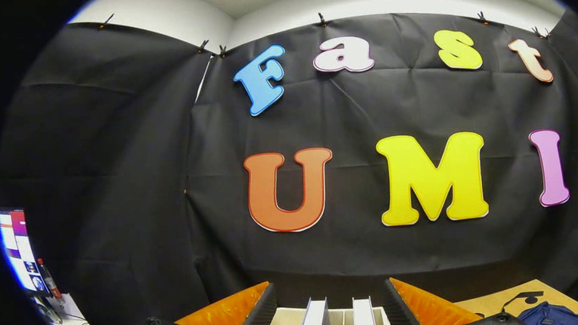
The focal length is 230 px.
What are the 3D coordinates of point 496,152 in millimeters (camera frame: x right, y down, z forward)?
(585, -62, 421)

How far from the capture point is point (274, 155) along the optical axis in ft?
2.270

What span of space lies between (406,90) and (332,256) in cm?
60.4

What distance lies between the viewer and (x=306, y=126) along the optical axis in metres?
0.676

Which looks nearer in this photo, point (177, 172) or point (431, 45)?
point (431, 45)

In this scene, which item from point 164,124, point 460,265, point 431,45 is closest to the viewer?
point 460,265

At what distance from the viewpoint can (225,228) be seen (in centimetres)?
72.4

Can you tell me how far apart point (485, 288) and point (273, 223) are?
764 mm

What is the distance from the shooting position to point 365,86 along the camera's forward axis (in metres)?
0.615

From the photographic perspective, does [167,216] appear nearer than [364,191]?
No

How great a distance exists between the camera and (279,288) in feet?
2.030

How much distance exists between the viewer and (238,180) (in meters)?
0.734

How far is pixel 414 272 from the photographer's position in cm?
47.0

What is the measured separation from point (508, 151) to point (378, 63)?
20.57 inches

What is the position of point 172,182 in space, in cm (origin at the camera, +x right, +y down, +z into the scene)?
(-44.8, 7.0, 75.1)

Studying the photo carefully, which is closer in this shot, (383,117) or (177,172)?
(383,117)

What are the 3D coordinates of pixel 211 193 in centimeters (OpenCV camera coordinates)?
(-28.6, 11.7, 75.9)

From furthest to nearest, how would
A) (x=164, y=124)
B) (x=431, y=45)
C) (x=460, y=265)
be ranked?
(x=164, y=124)
(x=431, y=45)
(x=460, y=265)

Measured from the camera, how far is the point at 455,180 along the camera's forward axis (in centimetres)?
46.5

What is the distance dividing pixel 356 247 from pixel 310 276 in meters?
0.182

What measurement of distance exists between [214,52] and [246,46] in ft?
0.661

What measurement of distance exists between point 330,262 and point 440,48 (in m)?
0.901

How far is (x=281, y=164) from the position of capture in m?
0.678
